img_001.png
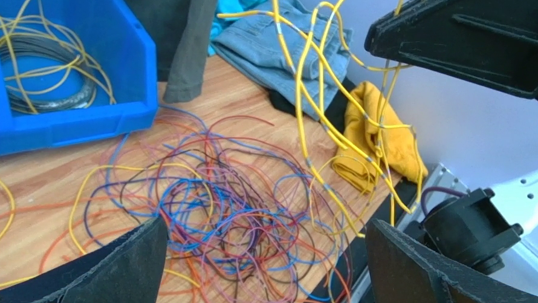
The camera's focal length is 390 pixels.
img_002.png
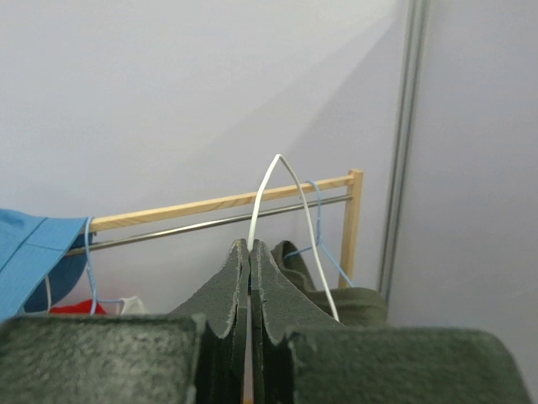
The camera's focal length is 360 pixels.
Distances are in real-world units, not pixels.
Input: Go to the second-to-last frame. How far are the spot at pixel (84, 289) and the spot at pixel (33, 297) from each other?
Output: 1.0 centimetres.
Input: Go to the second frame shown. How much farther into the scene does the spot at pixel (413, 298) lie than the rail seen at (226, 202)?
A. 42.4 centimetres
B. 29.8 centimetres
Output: A
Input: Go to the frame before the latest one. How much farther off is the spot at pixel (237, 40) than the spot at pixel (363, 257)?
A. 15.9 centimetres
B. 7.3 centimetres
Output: A
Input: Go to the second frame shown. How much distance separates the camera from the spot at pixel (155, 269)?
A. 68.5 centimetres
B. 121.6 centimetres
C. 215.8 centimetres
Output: A
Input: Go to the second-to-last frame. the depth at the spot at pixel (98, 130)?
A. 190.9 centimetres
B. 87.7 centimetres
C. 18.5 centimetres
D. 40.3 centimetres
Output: D
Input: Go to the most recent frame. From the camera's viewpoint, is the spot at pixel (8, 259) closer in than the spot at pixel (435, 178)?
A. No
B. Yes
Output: B
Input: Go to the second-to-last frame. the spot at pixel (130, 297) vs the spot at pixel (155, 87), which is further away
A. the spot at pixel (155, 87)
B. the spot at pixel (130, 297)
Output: A
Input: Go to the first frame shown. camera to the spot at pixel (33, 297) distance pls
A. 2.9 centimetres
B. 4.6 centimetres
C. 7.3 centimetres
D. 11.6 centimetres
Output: C
